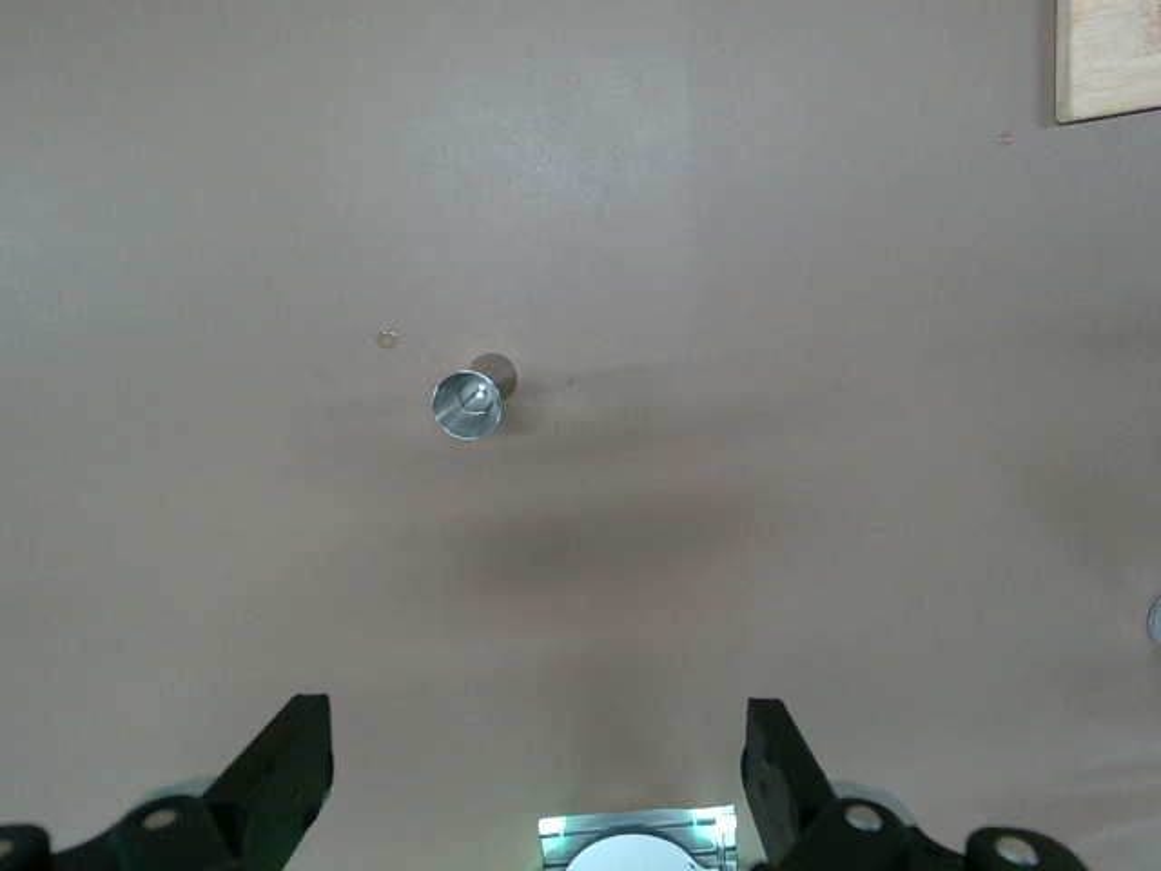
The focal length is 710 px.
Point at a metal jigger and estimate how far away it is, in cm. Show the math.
Position in the image: (468, 398)
Opposite edges: (460, 370), (496, 425)
Span in the image = √((496 − 460)² + (425 − 370)²) = 66 px
Physical span ≈ 4.5 cm
Distance = focal length × physical span / span in the image = 710 × 4.5 / 66 = 48.4 cm
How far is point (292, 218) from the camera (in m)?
0.557
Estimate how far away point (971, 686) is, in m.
0.657
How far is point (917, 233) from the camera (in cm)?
55.4
